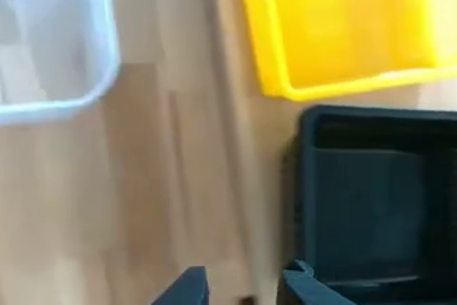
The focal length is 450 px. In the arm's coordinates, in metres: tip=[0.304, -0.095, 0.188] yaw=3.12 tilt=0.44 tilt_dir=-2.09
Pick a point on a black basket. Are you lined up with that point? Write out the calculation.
Black basket: pixel (424, 185)
Spot straight below the gripper: (152, 241)
Error right in the picture: about 0.181 m
Error up in the picture: about 0.039 m
Picture right, in the arm's axes = (cos(yaw), sin(yaw)) = (cos(3.12), sin(3.12)) = (-1.000, 0.022)
Picture up, in the arm's axes = (-sin(yaw), cos(yaw)) = (-0.022, -1.000)
Move = error right * picture right + error up * picture up = 0.181 * (-1.000, 0.022) + 0.039 * (-0.022, -1.000) = (-0.182, -0.035) m
Goal = tip + move = (0.304, -0.095) + (-0.182, -0.035) = (0.122, -0.130) m
Distance to move = sqrt((-0.182)^2 + (-0.035)^2) = 0.185 m
Lined up (within 0.02 m)? 0.185 >= 0.02, so no
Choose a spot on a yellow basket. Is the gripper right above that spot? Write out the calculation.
Yellow basket: pixel (371, 22)
Spot straight below the gripper: (152, 241)
Error right in the picture: about 0.150 m
Error up in the picture: about 0.153 m
Picture right, in the arm's axes = (cos(yaw), sin(yaw)) = (cos(3.12), sin(3.12)) = (-1.000, 0.022)
Picture up, in the arm's axes = (-sin(yaw), cos(yaw)) = (-0.022, -1.000)
Move = error right * picture right + error up * picture up = 0.150 * (-1.000, 0.022) + 0.153 * (-0.022, -1.000) = (-0.153, -0.150) m
Goal = tip + move = (0.304, -0.095) + (-0.153, -0.150) = (0.151, -0.245) m
Distance to move = sqrt((-0.153)^2 + (-0.150)^2) = 0.214 m
Lined up (within 0.02 m)? 0.214 >= 0.02, so no
